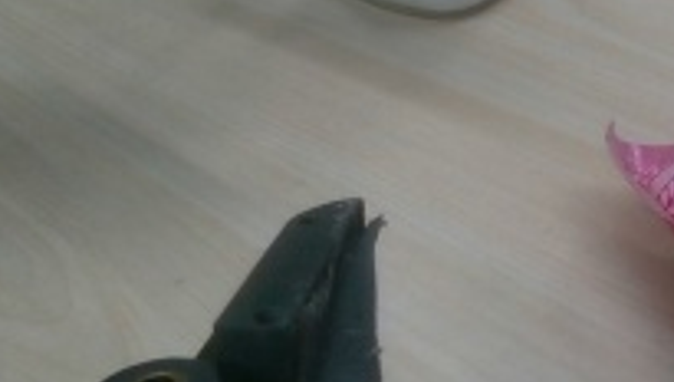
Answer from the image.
I need to know which is nearer the camera, the spot at 504,44 or the spot at 501,363.
=> spot at 501,363
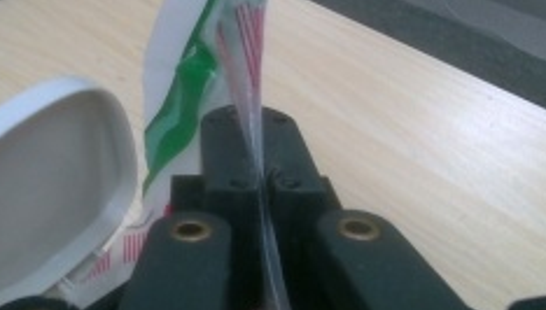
I need to know which is nearer the camera, the spot at 57,106 or the spot at 535,192.
=> spot at 57,106
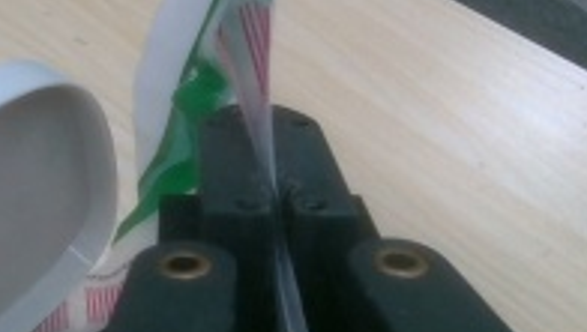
I need to know which is nearer the camera, the spot at 498,306 or the spot at 175,318.
=> spot at 175,318
